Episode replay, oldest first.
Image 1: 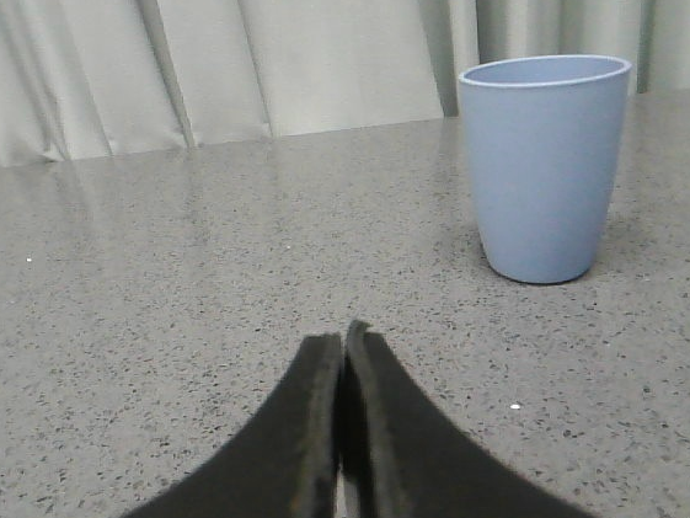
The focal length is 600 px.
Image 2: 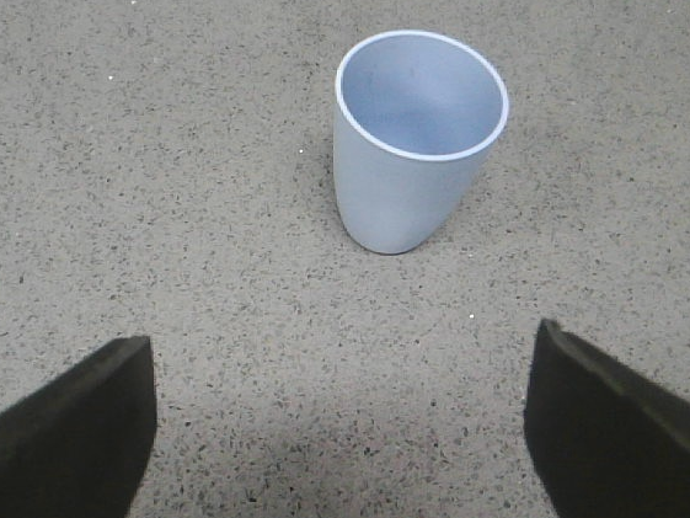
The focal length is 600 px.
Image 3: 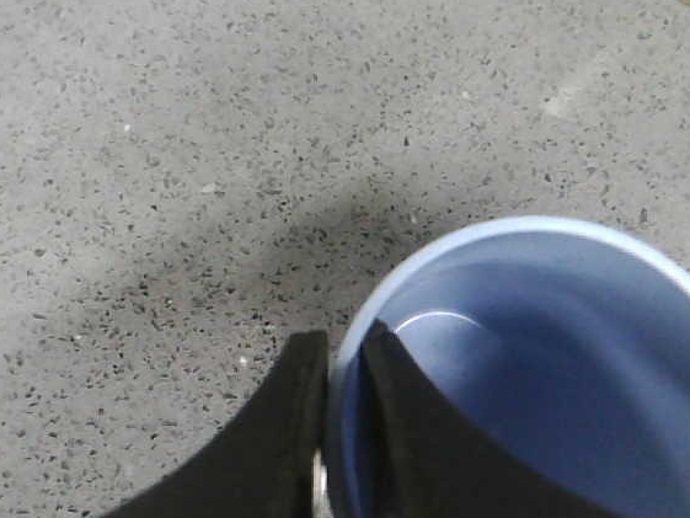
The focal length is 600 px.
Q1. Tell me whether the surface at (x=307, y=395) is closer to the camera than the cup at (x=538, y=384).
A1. yes

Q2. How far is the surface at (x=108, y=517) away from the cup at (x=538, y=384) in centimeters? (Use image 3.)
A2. 13.7 cm

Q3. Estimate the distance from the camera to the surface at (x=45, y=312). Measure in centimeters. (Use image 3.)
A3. 20.5 cm

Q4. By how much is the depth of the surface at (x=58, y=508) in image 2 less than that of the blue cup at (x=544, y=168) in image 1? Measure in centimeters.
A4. 19.7 cm

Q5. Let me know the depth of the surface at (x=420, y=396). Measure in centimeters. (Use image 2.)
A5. 30.7 cm

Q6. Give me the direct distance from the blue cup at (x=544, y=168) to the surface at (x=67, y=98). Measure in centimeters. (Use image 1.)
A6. 55.8 cm

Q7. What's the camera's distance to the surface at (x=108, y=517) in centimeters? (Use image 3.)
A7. 6.4 cm

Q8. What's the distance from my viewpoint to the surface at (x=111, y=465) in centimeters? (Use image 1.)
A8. 22.8 cm

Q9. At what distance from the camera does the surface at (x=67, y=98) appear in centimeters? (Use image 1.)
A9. 64.9 cm

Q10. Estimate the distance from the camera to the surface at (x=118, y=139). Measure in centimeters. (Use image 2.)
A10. 36.5 cm

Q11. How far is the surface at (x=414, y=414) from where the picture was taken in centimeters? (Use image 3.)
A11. 8.7 cm

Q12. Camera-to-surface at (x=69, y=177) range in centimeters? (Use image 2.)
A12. 34.8 cm

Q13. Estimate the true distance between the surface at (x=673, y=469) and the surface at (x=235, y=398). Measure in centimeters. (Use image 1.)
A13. 16.2 cm

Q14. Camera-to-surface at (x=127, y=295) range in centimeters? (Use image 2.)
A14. 31.7 cm

